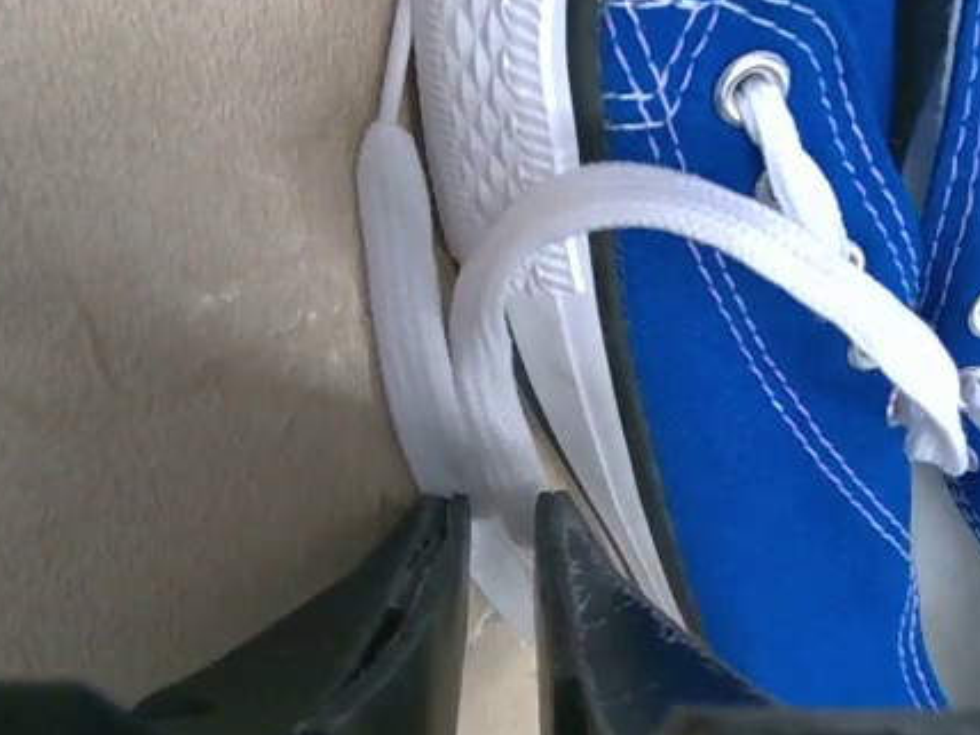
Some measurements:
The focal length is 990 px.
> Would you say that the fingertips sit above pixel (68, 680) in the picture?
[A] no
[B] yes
B
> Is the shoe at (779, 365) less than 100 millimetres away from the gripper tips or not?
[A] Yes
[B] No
A
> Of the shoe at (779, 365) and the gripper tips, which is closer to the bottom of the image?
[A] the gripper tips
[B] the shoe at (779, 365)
A
